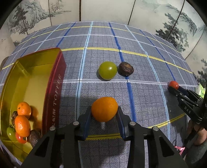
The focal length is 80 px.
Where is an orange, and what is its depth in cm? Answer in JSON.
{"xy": [104, 109], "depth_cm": 9.8}
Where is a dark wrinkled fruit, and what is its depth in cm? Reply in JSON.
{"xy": [126, 70], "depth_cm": 16.0}
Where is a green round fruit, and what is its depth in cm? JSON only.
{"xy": [108, 72], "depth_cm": 14.4}
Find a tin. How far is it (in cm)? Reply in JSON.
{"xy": [54, 98], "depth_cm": 11.0}
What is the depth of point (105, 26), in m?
0.32
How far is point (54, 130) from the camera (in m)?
0.06
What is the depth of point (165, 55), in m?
0.28
